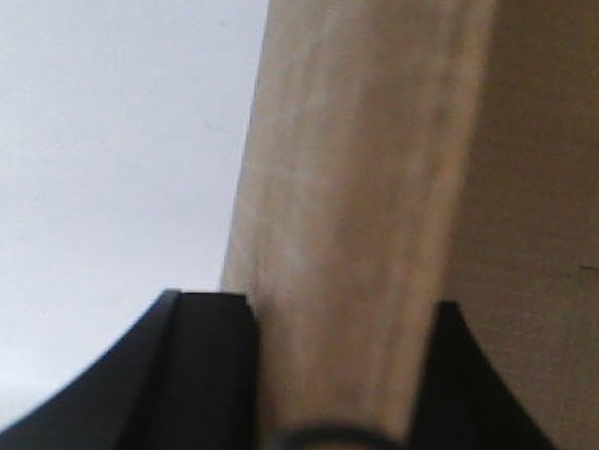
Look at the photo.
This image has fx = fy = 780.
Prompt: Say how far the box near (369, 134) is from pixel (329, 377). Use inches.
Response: around 0.9 inches

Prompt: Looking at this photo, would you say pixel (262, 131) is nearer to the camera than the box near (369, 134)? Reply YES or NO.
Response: NO

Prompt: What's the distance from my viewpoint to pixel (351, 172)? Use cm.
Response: around 7.3 centimetres

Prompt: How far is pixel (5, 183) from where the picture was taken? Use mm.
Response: around 378 millimetres

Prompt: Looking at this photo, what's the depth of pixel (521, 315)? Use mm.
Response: around 342 millimetres

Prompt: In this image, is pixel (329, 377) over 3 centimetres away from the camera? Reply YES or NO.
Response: YES

